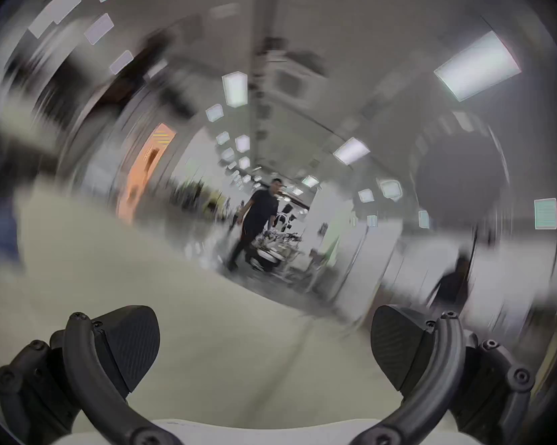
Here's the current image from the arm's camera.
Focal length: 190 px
Prompt: Looking at this photo, what's the depth of the spot at pixel (263, 284)?
Response: It's 9.8 feet away.

Prompt: Along the viewing direction, how far away is the spot at pixel (303, 92)?
Response: Its depth is about 9.8 feet.

Prompt: What is the depth value of the spot at pixel (119, 242)?
Response: 2.1 feet.

Prompt: how far away is the spot at pixel (343, 267) from the spot at pixel (303, 92)
Response: About 11.5 feet, straight-line.

Prompt: Is the spot at pixel (400, 229) farther from the camera than the spot at pixel (343, 267), or is it the other way around?
Response: That would be the spot at pixel (343, 267).

Prompt: Please tell me whether the spot at pixel (290, 290) or the spot at pixel (327, 332) is farther from the camera.
Response: It's the spot at pixel (290, 290).

Prompt: how far away is the spot at pixel (290, 290) from the spot at pixel (400, 229)
Response: approx 6.9 feet

